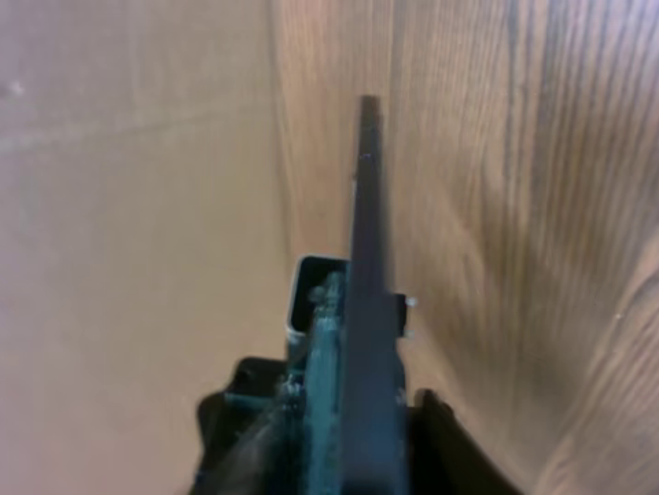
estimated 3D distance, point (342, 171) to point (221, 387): 0.352 metres
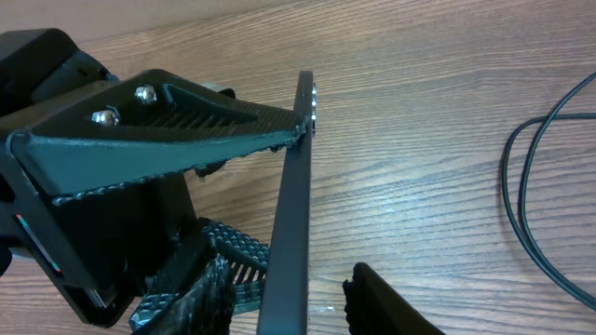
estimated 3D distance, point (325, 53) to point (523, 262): 0.317 metres
